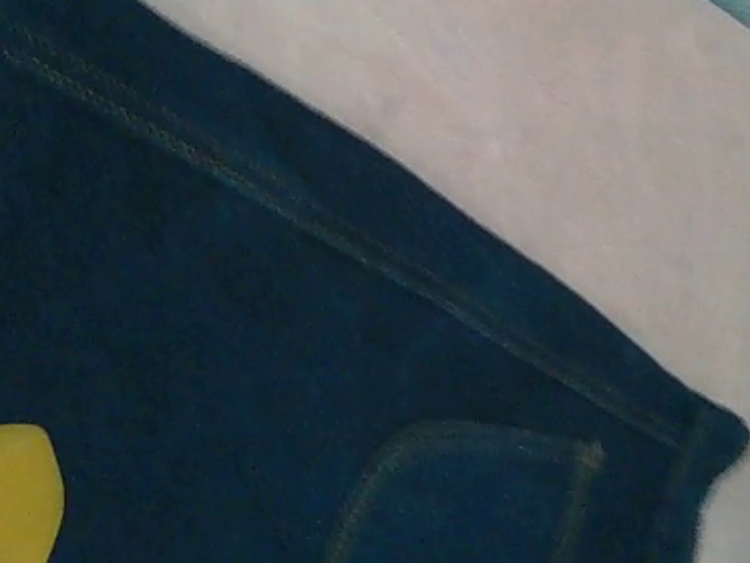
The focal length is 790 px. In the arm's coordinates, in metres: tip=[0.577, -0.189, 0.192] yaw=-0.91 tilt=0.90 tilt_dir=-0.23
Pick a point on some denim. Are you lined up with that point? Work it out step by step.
Denim: at (340, 427)
Spot straight below the gripper: (31, 335)
Error right in the image: about 0.097 m
Error up in the image: about -0.041 m
Image right, in the arm's axes = (cos(yaw), sin(yaw)) = (cos(-0.91), sin(-0.91)) = (0.614, -0.790)
Image up, in the arm's axes = (-sin(yaw), cos(yaw)) = (0.790, 0.614)
Move = error right * image right + error up * image up = 0.097 * (0.614, -0.790) + (-0.041) * (0.790, 0.614) = (0.027, -0.102) m
New position = tip + move = (0.577, -0.189) + (0.027, -0.102) = (0.604, -0.291) m
Length of the move = sqrt(0.027^2 + (-0.102)^2) = 0.106 m
Lined up (within 0.02 m)? 0.106 >= 0.02, so no
